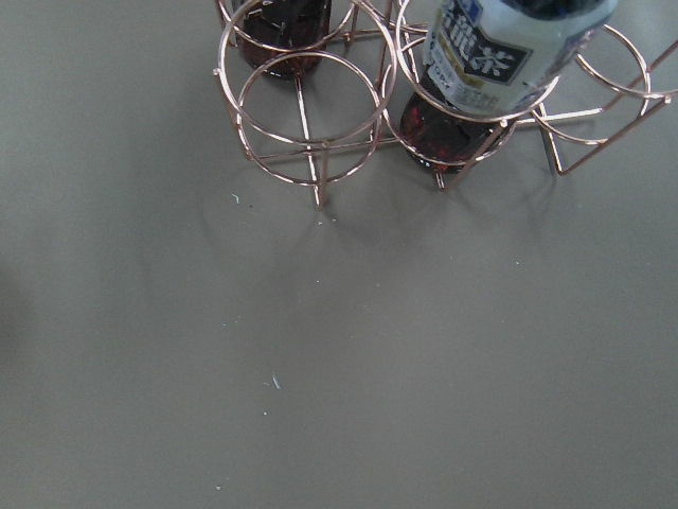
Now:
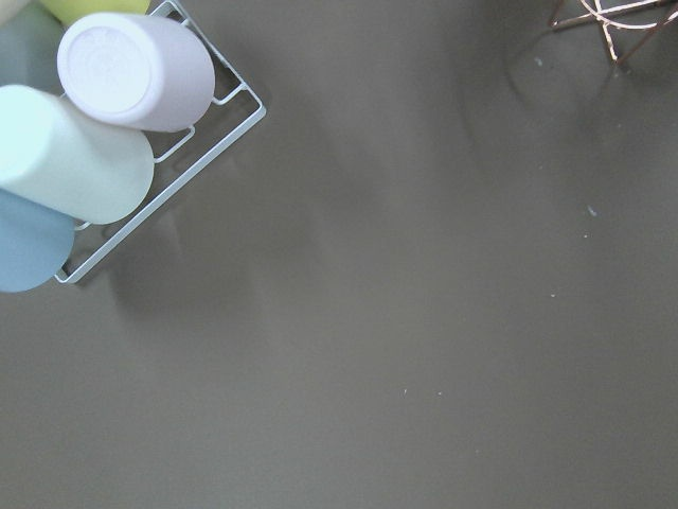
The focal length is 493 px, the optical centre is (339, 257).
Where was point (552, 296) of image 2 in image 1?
[220, 487]
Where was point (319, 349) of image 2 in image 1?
out of view
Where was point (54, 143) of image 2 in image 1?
out of view
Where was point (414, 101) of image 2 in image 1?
[86, 231]
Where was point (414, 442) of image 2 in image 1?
out of view
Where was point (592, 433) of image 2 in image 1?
out of view
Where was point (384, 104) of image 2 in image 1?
[48, 232]
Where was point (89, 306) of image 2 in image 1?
out of view
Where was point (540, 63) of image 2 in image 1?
[238, 200]
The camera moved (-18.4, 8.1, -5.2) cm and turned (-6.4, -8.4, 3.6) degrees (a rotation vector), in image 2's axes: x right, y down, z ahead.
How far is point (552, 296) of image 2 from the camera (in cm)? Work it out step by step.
Match in image 1: (220, 487)
Lens distortion: small
Corrected for the turn = (220, 487) rotated by (6.4, 8.4, -3.6) degrees = (310, 423)
Shift in x = 310 - 552 = -242 px
Pixels from centre = 310 - 339 = -29 px
Depth = (focal length × move right - pixels from centre × move ahead) / shift = (493 × (-18.4) - (-29) × (-5.2)) / (-242) = (-9071.2 - 150.8) / (-242) = -9222 / (-242) = 38.1 cm
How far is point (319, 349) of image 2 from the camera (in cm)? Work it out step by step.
Match in image 1: out of view, so can't triangulate
Estimated depth ≈ 39.7 cm
